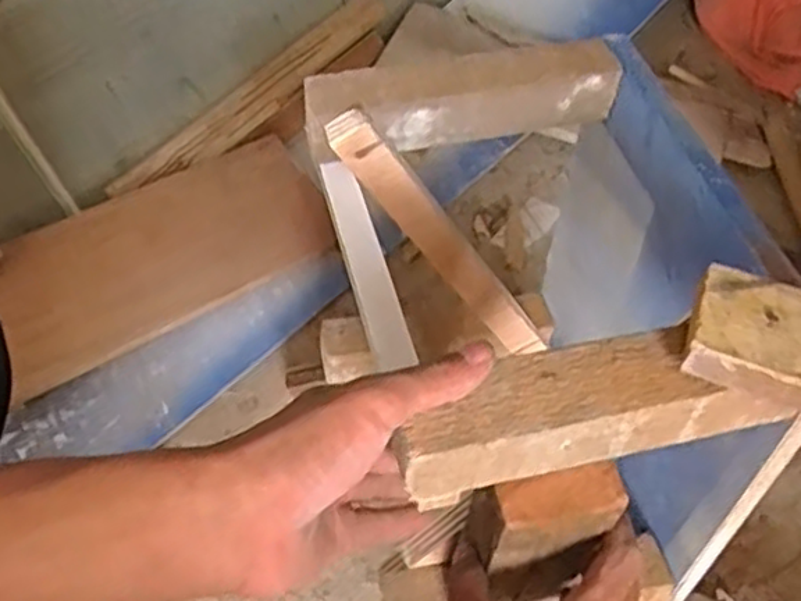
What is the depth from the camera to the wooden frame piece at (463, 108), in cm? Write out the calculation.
Edges: (306, 122), (621, 75)
Actual span across the line of sight ~ 20.3 cm
Span in the image = sqrt((621 - 306)**2 + (122 - 75)**2) = 318 px
Focal length ~ 840 px
Distance from the camera = focal length * actual span / span in the image = 840 * 20.3 / 318 = 53.6 cm
